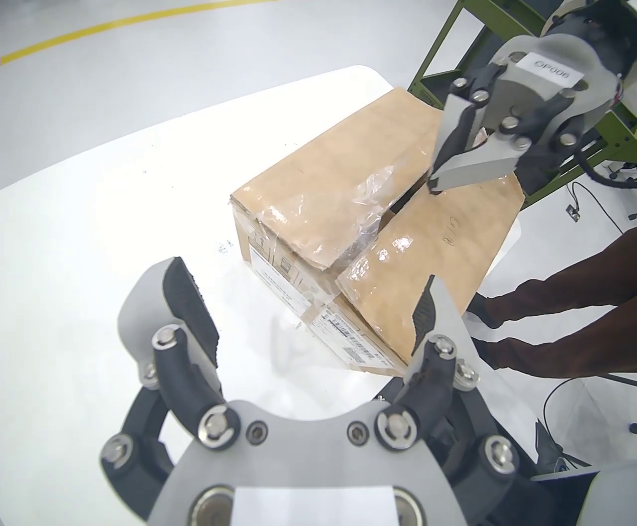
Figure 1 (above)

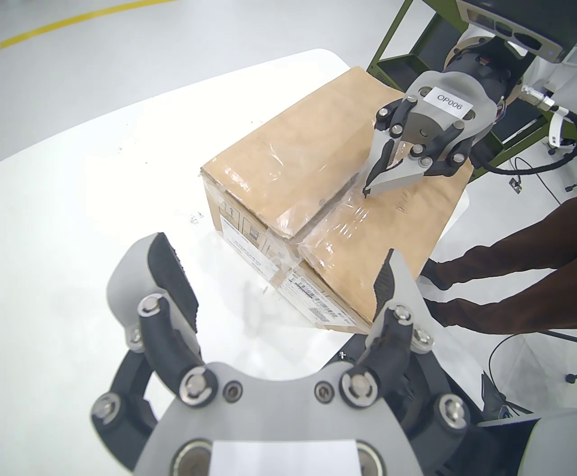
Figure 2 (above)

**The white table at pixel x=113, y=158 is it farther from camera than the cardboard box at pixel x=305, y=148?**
Yes

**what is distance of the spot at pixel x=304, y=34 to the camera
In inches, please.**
Roughly 71.7 in

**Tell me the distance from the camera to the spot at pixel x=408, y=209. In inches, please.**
Roughly 9.7 in

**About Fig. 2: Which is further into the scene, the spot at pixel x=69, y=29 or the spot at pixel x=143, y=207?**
The spot at pixel x=69, y=29

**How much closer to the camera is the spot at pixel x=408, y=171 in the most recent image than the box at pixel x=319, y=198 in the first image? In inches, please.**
2.5 in

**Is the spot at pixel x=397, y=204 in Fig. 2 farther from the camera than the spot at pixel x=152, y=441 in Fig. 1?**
Yes

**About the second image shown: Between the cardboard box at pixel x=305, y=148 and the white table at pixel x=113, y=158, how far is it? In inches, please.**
Roughly 14.0 in

